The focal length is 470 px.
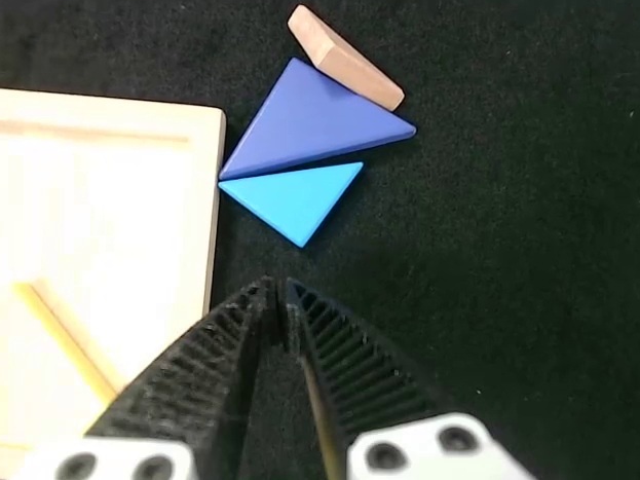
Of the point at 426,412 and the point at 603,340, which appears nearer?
the point at 426,412

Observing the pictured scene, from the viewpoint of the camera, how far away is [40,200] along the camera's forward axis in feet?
0.516

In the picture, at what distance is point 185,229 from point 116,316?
0.036 meters

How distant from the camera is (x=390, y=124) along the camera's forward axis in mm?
159

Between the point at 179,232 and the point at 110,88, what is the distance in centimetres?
5.8

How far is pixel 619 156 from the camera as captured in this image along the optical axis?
0.169m

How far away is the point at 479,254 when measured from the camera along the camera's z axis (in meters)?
0.163

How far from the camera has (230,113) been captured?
0.542 feet

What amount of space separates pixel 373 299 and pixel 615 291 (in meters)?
0.085

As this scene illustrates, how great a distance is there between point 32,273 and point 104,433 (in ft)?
0.313

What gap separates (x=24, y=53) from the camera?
0.165 m

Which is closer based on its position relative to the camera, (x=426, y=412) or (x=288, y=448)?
(x=426, y=412)

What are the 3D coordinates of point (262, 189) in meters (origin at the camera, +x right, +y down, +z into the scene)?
(-0.019, -0.017, 0.155)

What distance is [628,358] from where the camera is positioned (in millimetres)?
162

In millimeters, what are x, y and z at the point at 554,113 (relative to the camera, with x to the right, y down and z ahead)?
(85, -46, 169)

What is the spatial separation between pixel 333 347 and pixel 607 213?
0.119m

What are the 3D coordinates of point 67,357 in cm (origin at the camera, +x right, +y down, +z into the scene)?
(-8.2, 3.8, 15.2)

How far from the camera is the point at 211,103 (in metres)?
0.165

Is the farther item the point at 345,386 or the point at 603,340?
the point at 603,340

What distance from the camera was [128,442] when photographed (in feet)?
0.259
